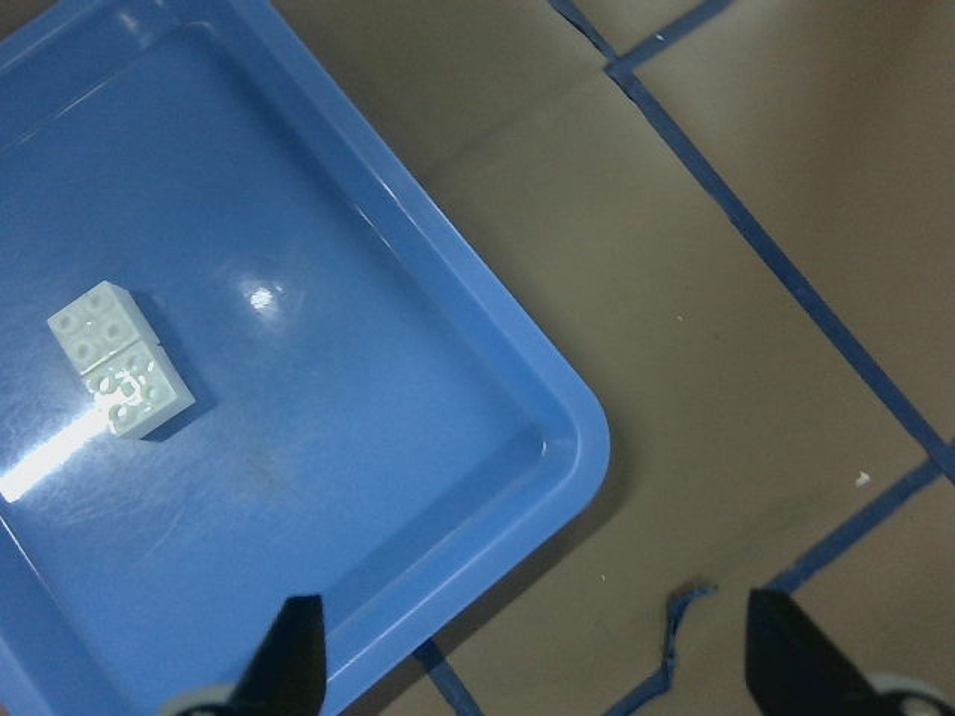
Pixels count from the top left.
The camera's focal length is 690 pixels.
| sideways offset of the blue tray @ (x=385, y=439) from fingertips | left by 0.056 meters |
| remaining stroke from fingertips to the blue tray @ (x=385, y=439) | 0.160 meters |
